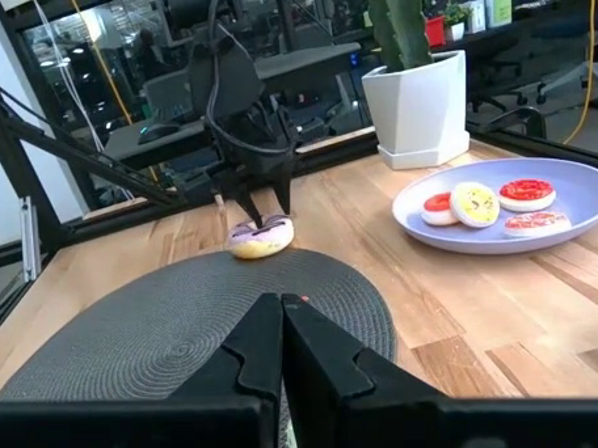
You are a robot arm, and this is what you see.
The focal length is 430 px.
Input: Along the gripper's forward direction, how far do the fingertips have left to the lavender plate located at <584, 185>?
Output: 0.309 meters.
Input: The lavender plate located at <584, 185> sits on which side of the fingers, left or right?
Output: Right.
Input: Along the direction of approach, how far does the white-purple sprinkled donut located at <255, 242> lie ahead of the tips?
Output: 0.362 meters.
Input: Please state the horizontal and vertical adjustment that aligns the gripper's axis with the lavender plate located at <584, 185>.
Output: Right: 0.321 meters, down: 0.041 meters.
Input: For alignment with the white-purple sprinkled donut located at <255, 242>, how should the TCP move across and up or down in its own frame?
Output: Right: 0.002 meters, down: 0.123 meters.
